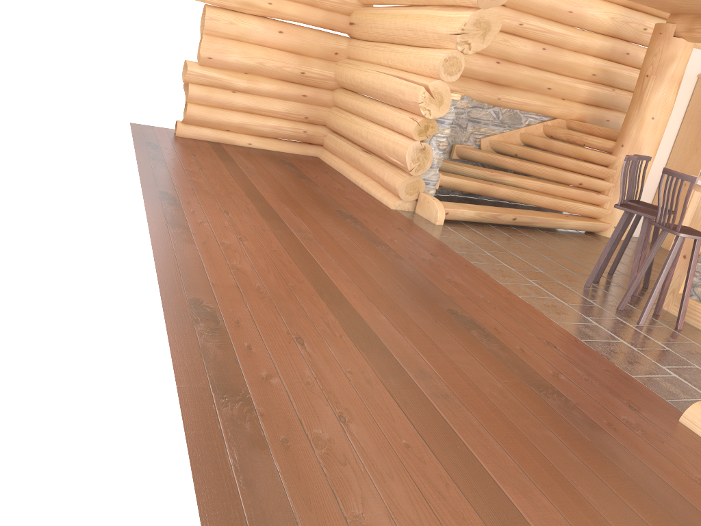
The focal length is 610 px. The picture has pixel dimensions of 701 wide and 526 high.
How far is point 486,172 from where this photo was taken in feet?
27.8

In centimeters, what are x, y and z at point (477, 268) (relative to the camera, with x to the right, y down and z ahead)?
(124, 5, 591)

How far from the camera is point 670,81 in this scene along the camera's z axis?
8.08 m

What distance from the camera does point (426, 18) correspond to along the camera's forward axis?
7322mm

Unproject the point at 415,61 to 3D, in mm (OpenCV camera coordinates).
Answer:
(805, -2507, 7550)

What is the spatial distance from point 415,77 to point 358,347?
473 cm

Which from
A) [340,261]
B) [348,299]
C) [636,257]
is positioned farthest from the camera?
[636,257]

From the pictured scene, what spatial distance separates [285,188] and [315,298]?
3.43 meters

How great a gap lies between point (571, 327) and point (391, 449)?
8.61ft

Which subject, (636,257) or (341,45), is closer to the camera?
(636,257)

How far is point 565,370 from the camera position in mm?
4048

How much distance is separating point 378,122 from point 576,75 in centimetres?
334

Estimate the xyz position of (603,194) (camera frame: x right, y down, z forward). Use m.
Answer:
(3.64, -0.99, 8.73)

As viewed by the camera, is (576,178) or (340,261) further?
(576,178)

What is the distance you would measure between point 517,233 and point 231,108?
15.8ft

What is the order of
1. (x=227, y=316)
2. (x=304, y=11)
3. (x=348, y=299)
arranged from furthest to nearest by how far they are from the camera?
(x=304, y=11) → (x=348, y=299) → (x=227, y=316)

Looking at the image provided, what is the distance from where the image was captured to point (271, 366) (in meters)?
3.31

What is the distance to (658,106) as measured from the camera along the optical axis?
8.21 m

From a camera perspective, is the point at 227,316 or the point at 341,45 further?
the point at 341,45

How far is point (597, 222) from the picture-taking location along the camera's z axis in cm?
859

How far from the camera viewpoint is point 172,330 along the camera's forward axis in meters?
3.47

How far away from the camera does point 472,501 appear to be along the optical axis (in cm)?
259

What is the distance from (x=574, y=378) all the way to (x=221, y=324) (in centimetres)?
229
